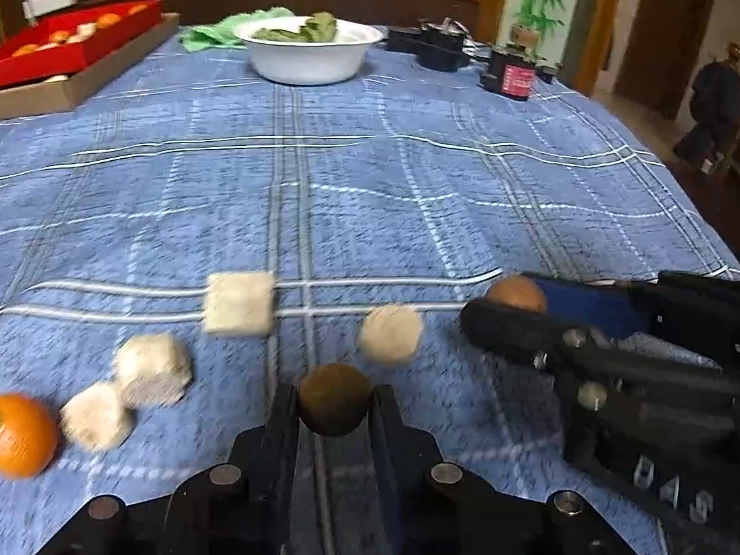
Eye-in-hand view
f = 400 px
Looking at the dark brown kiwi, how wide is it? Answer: 2.1cm
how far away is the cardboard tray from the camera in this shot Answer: 32.4cm
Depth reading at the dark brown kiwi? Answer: 10.9cm
